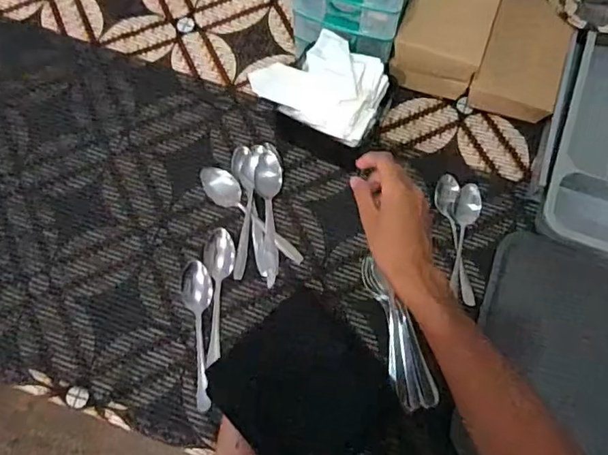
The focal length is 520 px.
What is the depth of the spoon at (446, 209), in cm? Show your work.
Edge pixels: (448, 173), (466, 305)
Actual span parallel to the image plane ≈ 16.7 cm
Apparent span = sqrt((466 - 448)^2 + (305 - 173)^2) = 133 px
Distance from the camera = focal length * actual span / apparent span = 520 * 16.7 / 133 = 65.3 cm
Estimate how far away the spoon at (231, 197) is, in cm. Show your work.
Edge pixels: (203, 167), (299, 264)
Actual span parallel to the image plane ≈ 17.3 cm
Apparent span = sqrt((299 - 203)^2 + (264 - 167)^2) = 136 px
Distance from the camera = focal length * actual span / apparent span = 520 * 17.3 / 136 = 66.1 cm
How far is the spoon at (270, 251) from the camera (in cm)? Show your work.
Edge pixels: (272, 152), (267, 288)
Actual span parallel to the image plane ≈ 17.1 cm
Apparent span = sqrt((272 - 267)^2 + (288 - 152)^2) = 136 px
Distance from the camera = focal length * actual span / apparent span = 520 * 17.1 / 136 = 65.4 cm
